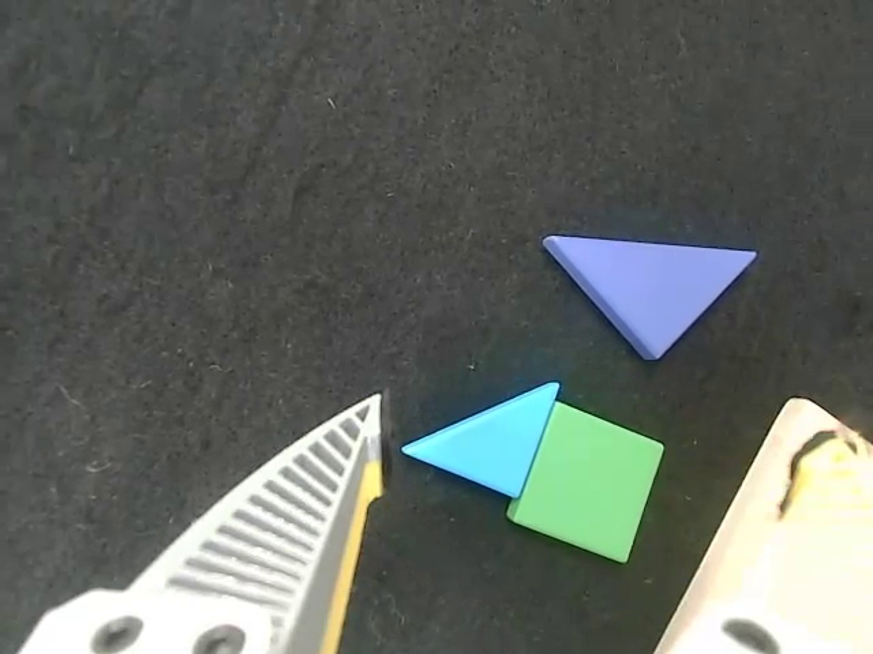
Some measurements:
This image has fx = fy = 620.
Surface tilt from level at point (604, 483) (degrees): 0°
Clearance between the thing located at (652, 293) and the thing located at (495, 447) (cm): 2.5cm
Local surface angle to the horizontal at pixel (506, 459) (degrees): 0°
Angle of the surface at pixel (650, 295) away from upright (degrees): 88°
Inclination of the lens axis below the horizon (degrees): 79°
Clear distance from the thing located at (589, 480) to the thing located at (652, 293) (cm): 2.1cm
